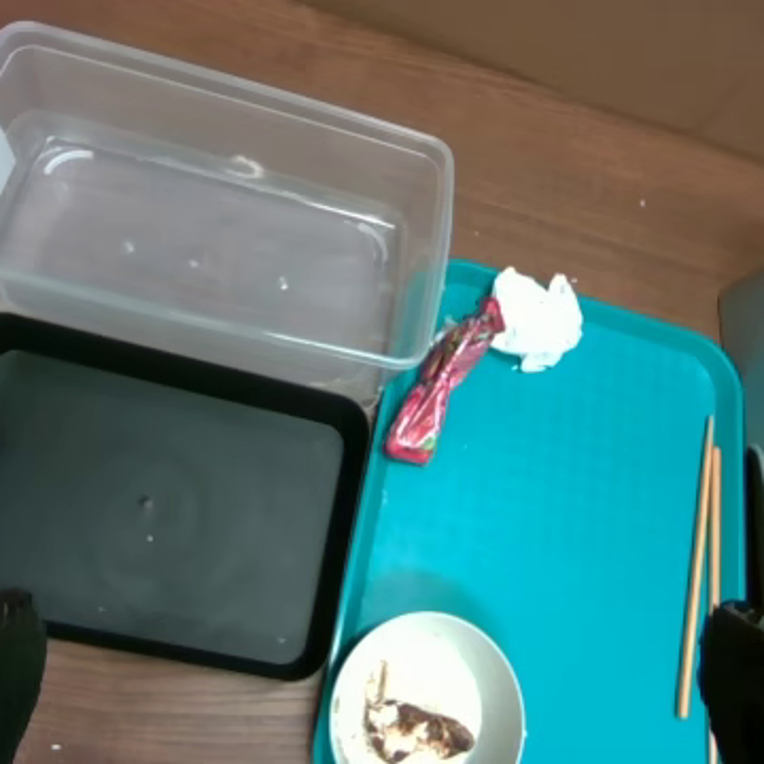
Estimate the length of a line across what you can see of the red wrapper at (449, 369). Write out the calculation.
Real span ≈ 14.3 cm
Endpoints: (399, 459), (490, 298)
Span in the image = √((490 − 399)² + (459 − 298)²) = 185 px
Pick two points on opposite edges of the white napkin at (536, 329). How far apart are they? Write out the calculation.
Real span ≈ 6.9 cm
Endpoints: (535, 370), (538, 283)
Span in the image = √((538 − 535)² + (370 − 283)²) = 87 px
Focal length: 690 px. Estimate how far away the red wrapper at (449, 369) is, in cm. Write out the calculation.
Depth = focal length × real span / span in the image = 690 × 14.3 / 185 = 53.3 cm
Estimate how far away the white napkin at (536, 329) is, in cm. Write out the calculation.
Depth = focal length × real span / span in the image = 690 × 6.9 / 87 = 54.7 cm
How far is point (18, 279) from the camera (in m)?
0.388
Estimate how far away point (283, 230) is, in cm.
55.1
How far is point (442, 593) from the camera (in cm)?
48.2
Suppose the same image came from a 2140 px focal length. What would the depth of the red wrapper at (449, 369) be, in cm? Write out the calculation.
Depth = focal length × real span / span in the image = 2140 × 14.3 / 185 = 165.4 cm
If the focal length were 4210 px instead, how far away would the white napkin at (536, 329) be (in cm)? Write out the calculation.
Depth = focal length × real span / span in the image = 4210 × 6.9 / 87 = 333.9 cm
